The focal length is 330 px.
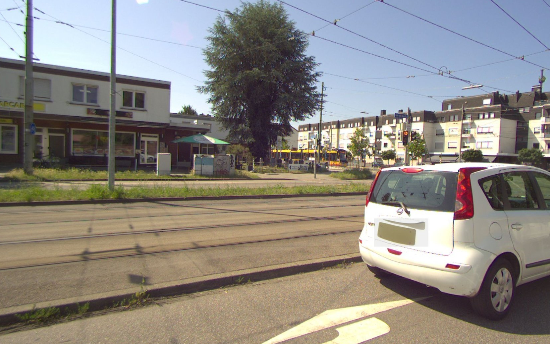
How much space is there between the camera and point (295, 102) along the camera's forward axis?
1365 inches

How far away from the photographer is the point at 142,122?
25.8 m

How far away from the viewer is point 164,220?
7220mm

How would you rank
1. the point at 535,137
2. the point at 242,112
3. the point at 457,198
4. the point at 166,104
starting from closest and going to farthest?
1. the point at 457,198
2. the point at 166,104
3. the point at 242,112
4. the point at 535,137

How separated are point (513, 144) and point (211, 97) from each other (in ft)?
197

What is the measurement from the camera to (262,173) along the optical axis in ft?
82.8

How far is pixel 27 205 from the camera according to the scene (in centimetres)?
834

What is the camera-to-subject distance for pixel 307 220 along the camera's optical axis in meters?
7.77

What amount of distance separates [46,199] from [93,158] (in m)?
19.5

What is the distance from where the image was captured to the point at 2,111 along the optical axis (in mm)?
21908

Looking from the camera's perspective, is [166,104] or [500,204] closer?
[500,204]

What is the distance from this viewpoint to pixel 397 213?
142 inches

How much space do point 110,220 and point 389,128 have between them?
78.7 metres

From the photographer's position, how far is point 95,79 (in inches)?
956

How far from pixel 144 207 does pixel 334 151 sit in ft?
181

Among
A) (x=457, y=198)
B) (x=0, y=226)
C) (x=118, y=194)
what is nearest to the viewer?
(x=457, y=198)

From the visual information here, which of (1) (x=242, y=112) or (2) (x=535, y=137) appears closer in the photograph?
(1) (x=242, y=112)

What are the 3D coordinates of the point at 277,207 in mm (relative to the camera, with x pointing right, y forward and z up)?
(70, 9512, -982)

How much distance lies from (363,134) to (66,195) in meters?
73.5

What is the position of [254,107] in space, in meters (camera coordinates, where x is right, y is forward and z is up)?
(-2.45, 39.39, 7.48)

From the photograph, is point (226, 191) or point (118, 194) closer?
point (118, 194)

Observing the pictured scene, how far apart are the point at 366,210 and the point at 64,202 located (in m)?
8.27

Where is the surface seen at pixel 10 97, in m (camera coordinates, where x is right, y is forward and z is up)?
(-17.51, 22.03, 4.73)
